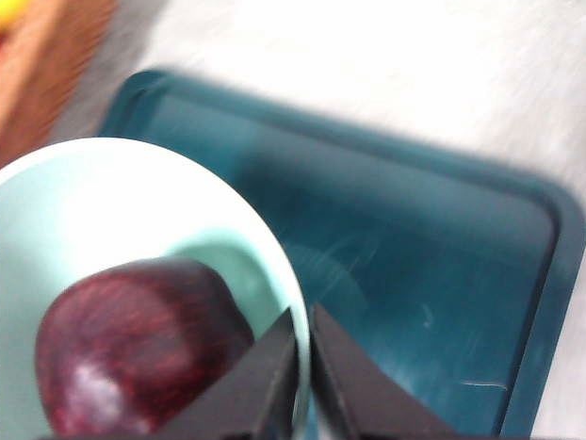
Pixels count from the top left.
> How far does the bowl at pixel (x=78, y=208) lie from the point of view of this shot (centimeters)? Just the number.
15.1
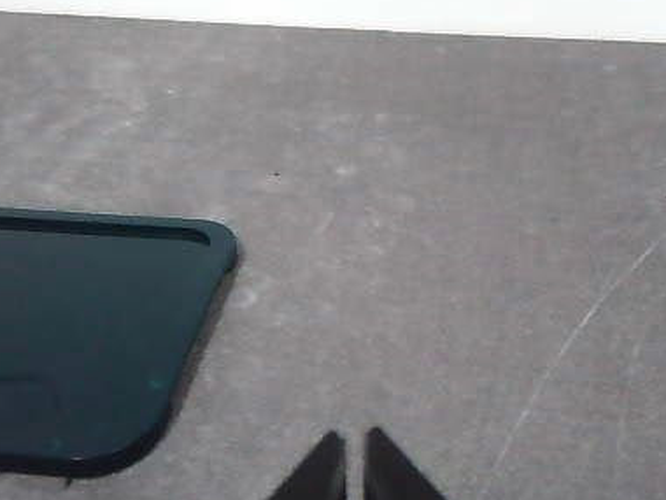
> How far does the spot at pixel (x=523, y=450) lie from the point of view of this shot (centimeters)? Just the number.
28.1
